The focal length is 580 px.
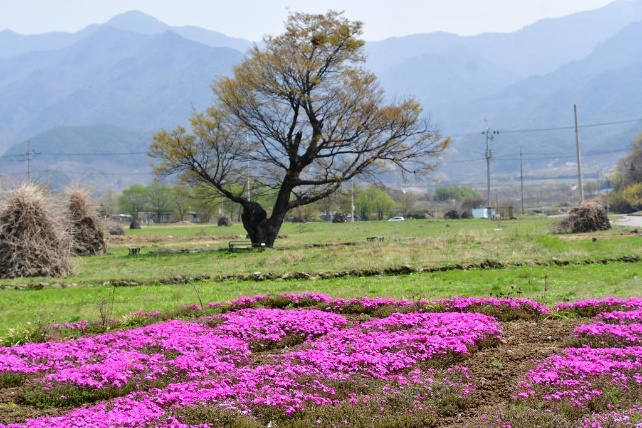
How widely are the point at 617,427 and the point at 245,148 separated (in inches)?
1249

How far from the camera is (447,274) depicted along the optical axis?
60.1ft

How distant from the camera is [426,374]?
25.3 feet

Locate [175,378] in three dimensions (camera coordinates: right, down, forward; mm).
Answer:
(-1992, 2253, 7992)

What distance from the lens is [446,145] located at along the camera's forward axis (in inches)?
1385

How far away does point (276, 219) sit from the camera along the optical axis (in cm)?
3472

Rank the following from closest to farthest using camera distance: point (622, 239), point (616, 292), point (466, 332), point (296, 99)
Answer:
point (466, 332), point (616, 292), point (622, 239), point (296, 99)

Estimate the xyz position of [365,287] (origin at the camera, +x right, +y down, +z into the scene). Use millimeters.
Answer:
(1265, 2069, 16500)

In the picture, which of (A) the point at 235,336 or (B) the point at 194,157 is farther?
(B) the point at 194,157

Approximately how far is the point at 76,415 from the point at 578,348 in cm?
678

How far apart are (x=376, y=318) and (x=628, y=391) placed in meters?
5.42

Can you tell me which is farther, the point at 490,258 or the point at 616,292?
the point at 490,258

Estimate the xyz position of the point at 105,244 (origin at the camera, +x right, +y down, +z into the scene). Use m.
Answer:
(-13.10, 1.87, 35.59)

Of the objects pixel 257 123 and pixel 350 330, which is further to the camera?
pixel 257 123

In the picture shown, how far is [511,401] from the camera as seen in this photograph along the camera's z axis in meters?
6.78

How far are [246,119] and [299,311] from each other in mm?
24655

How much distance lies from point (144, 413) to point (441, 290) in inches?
404

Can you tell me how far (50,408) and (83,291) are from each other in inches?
422

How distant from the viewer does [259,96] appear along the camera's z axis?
35.0 metres

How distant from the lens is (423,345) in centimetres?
885

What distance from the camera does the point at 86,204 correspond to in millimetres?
34938

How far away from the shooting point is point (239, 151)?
118 ft

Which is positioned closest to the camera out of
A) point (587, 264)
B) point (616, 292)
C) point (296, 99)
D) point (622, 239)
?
point (616, 292)
